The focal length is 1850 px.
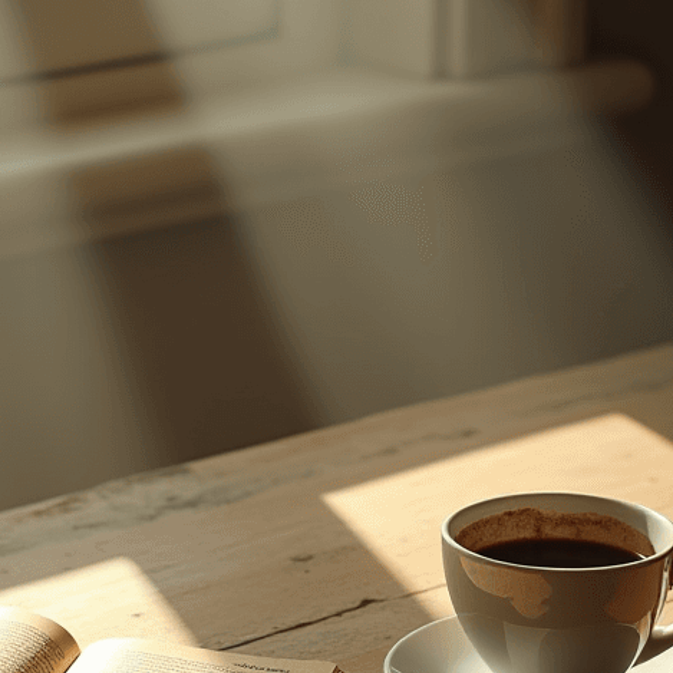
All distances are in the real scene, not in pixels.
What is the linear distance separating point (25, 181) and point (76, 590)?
0.55 metres

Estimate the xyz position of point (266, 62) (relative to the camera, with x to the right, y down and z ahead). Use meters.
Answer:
(-0.07, -0.27, 1.83)

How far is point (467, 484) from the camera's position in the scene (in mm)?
1216

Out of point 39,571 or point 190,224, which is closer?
point 39,571

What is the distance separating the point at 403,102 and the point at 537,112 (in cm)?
16

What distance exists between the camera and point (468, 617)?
892 mm

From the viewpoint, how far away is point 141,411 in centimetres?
172

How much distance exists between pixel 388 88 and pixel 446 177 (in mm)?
127

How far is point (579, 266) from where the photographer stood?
201 centimetres

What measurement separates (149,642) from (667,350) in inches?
27.6

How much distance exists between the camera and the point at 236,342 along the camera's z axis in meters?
1.77

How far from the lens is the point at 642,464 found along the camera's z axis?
1.26 meters

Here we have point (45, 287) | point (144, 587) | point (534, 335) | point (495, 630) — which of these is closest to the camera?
point (495, 630)

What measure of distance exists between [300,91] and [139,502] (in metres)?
0.71

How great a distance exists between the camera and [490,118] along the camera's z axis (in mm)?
1797

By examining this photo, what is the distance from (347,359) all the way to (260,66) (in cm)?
30

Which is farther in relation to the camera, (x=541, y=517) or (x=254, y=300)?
(x=254, y=300)

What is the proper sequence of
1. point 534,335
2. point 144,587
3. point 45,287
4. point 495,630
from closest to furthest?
point 495,630 < point 144,587 < point 45,287 < point 534,335

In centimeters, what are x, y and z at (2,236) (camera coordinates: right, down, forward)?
(-28, -8, 153)

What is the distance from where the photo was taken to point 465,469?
124cm

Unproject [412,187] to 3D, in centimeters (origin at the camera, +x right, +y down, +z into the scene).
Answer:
(8, -15, 186)

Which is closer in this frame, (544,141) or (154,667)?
(154,667)

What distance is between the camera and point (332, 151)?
169 cm
